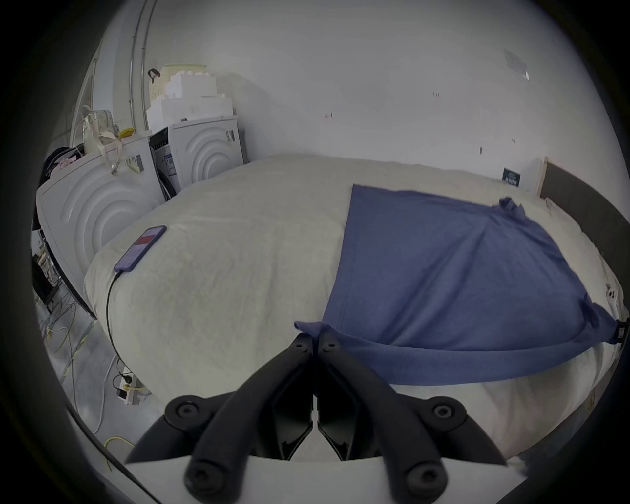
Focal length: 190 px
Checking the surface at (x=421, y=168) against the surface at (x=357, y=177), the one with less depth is the surface at (x=357, y=177).
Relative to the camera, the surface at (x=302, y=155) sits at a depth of 41.0 inches.
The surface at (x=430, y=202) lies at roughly 15.1 inches from the camera.
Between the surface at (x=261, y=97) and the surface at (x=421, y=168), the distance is 43.5 inches.
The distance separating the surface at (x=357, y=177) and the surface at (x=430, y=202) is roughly 10.6 inches.
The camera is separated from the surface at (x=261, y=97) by 36.5 inches.
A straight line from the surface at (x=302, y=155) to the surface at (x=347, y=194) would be 30.3 inches long.
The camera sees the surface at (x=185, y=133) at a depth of 24.9 inches.
